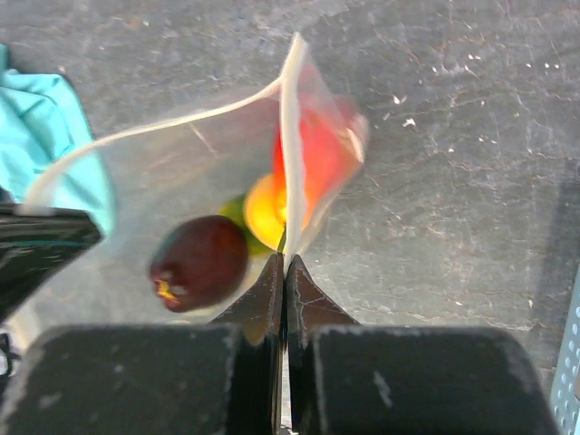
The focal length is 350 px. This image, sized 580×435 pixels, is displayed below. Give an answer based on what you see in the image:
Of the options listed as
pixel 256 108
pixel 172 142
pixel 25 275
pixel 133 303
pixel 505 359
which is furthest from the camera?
pixel 133 303

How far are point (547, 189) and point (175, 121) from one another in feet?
1.268

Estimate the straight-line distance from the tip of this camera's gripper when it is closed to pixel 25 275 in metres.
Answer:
0.108

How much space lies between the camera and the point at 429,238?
0.339 metres

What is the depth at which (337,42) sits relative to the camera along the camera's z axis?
13.85 inches

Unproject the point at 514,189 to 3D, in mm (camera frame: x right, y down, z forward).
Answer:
(200, -26, 313)

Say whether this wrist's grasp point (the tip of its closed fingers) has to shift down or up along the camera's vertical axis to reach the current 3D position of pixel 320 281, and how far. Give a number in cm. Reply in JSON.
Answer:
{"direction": "down", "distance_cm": 5.0}

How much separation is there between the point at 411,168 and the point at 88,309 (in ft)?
1.487

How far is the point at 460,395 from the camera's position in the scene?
0.100 feet

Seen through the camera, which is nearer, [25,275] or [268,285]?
[268,285]

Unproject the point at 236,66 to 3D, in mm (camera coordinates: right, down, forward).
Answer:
(-58, -167, 387)

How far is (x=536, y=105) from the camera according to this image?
0.994 feet

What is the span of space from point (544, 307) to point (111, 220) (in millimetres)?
484

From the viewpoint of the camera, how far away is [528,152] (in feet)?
1.009

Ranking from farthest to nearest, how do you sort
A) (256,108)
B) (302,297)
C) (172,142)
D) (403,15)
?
(172,142)
(256,108)
(403,15)
(302,297)

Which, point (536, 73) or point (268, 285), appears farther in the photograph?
point (536, 73)

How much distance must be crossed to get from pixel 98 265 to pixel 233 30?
0.342 m

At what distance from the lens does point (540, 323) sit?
314 mm

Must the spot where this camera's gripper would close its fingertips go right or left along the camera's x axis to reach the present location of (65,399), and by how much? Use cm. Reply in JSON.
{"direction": "left", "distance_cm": 1.8}

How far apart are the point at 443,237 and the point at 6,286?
1.064 feet

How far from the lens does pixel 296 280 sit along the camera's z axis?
0.110m

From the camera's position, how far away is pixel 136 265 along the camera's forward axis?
44.9 cm

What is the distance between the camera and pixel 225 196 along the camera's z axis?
40.1cm

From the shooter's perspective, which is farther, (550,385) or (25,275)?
(550,385)

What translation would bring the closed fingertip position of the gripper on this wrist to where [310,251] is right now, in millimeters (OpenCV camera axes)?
(24, 18, 226)

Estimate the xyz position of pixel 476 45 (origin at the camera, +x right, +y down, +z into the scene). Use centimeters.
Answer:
(16.7, -15.5, 31.4)

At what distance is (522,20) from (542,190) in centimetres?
14.8
